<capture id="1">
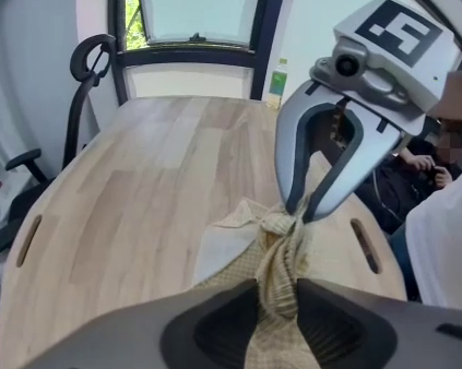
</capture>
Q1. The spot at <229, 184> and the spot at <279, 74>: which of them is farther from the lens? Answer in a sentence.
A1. It's the spot at <279, 74>.

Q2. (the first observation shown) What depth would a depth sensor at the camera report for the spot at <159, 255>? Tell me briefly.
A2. Maybe 224 mm.

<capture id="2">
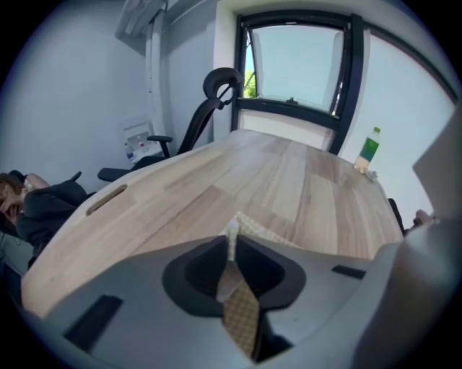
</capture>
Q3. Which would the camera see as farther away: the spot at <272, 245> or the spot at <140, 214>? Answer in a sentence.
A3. The spot at <140, 214> is the more distant one.

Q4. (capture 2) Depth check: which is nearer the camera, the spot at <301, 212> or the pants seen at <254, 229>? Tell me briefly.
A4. The pants seen at <254, 229>, I think.

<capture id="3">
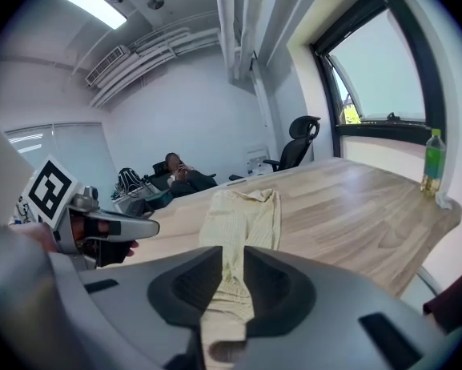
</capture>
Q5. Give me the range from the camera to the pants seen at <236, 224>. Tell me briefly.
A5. 313 mm or so.

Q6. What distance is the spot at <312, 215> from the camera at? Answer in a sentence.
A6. The camera is 274 mm from the spot at <312, 215>.

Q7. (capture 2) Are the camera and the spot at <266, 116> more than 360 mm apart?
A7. yes

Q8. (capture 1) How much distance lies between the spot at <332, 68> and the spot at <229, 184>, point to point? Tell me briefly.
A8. roughly 258 mm

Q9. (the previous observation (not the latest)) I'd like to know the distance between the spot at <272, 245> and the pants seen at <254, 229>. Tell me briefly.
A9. Looks like 57 mm.

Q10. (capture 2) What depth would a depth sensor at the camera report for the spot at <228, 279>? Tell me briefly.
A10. Around 88 mm.

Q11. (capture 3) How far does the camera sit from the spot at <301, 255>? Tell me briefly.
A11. 189 mm from the camera.

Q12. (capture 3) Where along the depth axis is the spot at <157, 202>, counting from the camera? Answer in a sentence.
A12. Its depth is about 642 mm.

